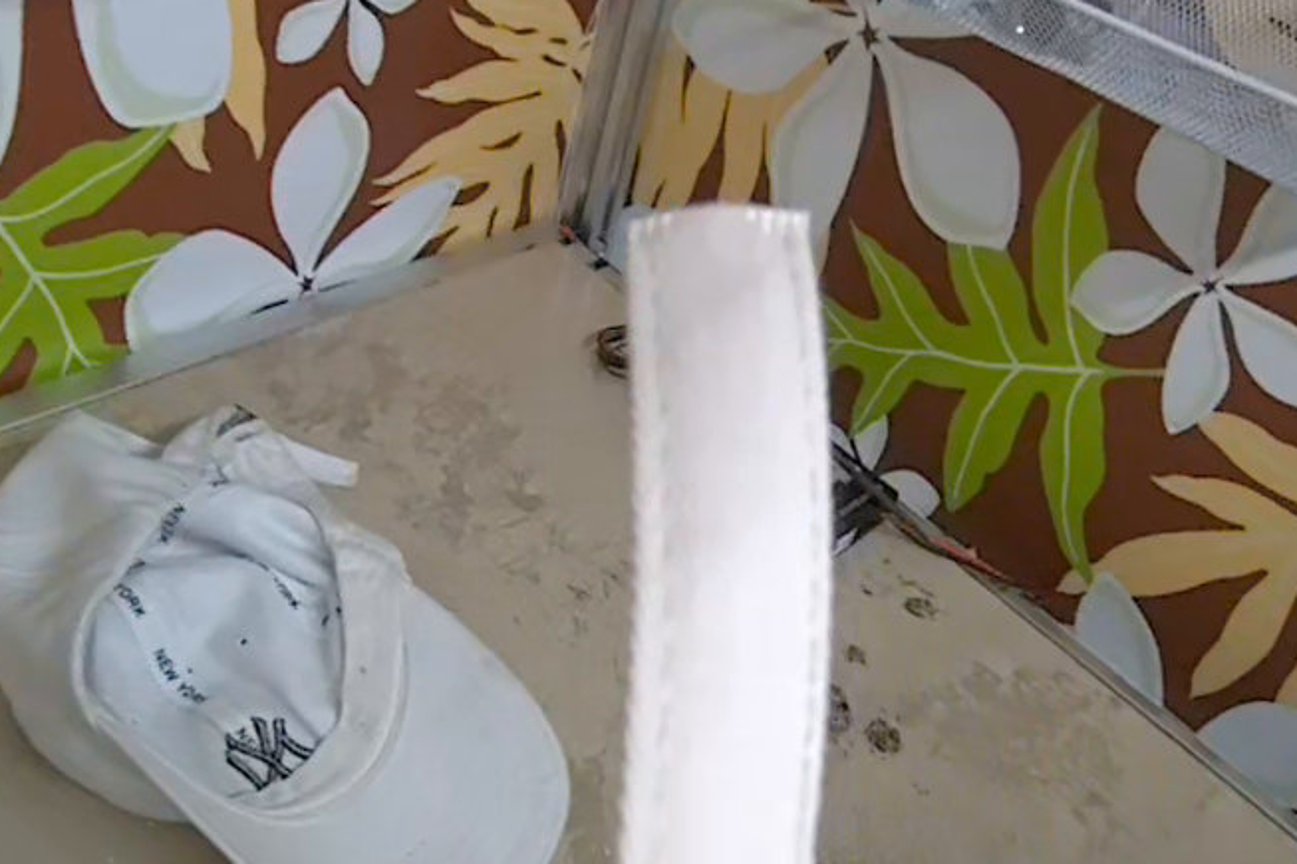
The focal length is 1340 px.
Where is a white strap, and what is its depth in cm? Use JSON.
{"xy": [729, 358], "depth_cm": 10.5}
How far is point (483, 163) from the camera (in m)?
0.84
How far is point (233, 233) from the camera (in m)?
0.72
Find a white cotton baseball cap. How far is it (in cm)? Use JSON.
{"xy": [239, 680], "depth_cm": 55.6}
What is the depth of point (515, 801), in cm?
54.1
